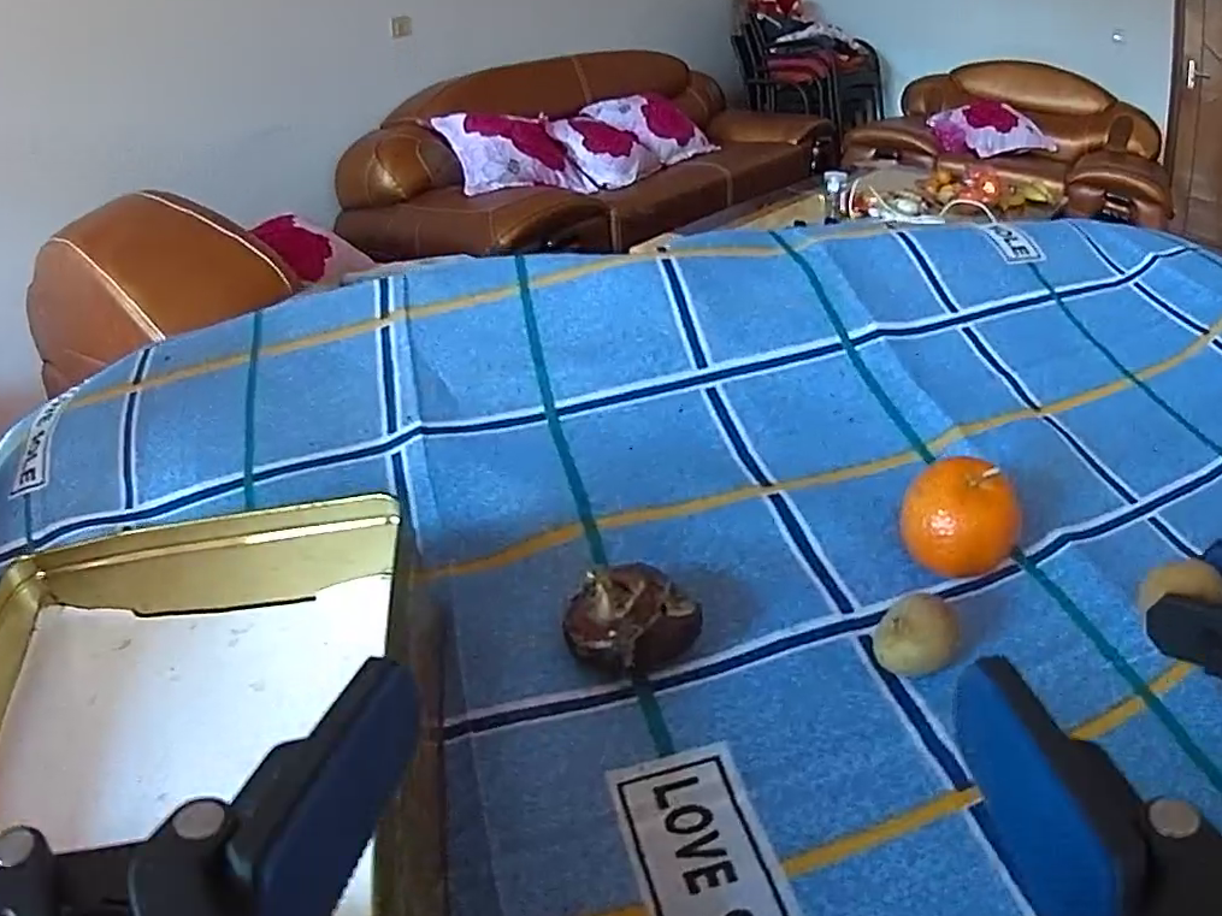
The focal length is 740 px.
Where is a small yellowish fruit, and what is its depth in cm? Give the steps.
Location: (915, 639)
Endpoints: (893, 672), (942, 600)
Size in the image = √((942 - 893)² + (672 - 600)²) = 87 px
True size ≈ 2.8 cm
Distance = focal length × true size / size in the image = 740 × 2.8 / 87 = 23.8 cm
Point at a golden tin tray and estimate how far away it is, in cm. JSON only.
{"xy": [285, 553], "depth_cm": 24.8}
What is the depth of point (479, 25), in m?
2.60
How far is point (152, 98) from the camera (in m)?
1.67
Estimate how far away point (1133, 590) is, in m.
0.24
